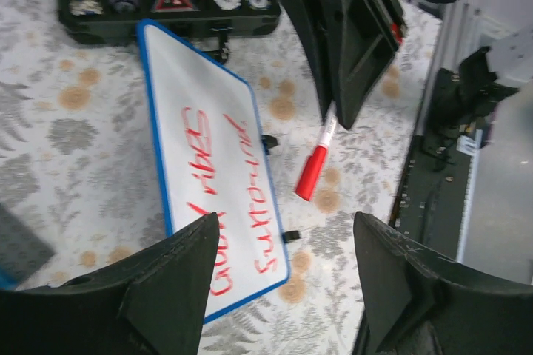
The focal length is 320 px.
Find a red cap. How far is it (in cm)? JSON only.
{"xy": [306, 186], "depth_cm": 22.2}
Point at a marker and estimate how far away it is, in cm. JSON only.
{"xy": [314, 164], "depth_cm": 22.8}
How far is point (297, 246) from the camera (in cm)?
48.3
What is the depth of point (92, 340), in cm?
5.9
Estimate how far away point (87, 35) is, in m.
0.470
